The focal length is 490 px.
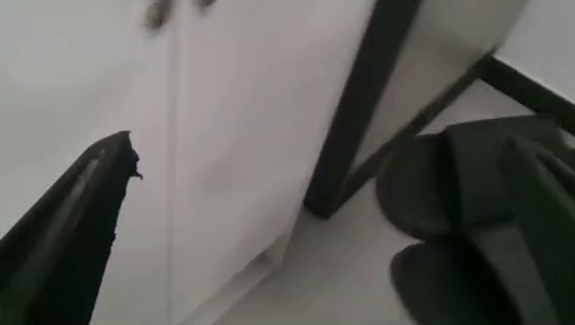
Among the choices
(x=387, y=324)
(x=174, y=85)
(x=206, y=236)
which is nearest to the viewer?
(x=174, y=85)

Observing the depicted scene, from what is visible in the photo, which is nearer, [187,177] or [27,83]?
[27,83]

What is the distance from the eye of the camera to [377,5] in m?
0.63

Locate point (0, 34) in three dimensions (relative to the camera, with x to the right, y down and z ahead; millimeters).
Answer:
(-133, -59, 217)

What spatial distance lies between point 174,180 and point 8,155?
0.486 feet

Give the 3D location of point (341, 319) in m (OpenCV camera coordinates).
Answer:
(0.106, 0.315, 0.959)

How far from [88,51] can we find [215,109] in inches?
5.36

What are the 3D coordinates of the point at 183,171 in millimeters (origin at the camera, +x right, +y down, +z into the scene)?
(-86, 7, 388)

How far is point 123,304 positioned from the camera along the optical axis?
418 millimetres

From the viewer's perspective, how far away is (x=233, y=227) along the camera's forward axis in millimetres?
518

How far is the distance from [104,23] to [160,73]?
0.06 m

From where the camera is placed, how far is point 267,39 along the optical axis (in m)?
0.40

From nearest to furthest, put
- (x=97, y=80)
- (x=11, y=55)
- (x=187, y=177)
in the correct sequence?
1. (x=11, y=55)
2. (x=97, y=80)
3. (x=187, y=177)

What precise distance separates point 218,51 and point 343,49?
0.21m

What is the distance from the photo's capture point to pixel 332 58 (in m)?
0.52

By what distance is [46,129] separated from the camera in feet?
0.86

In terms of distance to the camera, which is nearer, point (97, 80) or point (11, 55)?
point (11, 55)

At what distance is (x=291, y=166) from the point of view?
568 mm

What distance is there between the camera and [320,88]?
526mm

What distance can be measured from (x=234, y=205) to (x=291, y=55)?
16.2 cm

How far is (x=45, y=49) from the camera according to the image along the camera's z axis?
0.784ft

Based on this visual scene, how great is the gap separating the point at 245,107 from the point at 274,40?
0.06 meters

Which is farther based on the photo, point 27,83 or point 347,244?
point 347,244
